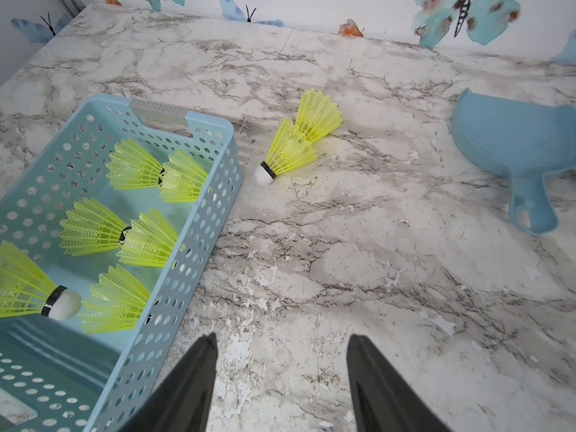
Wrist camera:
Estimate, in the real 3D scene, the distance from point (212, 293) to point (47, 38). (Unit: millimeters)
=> 720 mm
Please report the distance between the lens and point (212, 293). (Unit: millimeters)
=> 267 mm
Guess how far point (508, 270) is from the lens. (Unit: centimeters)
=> 26.2 cm
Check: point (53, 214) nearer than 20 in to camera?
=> yep
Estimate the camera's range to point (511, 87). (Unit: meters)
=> 0.357 m
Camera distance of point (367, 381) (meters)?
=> 0.085 m
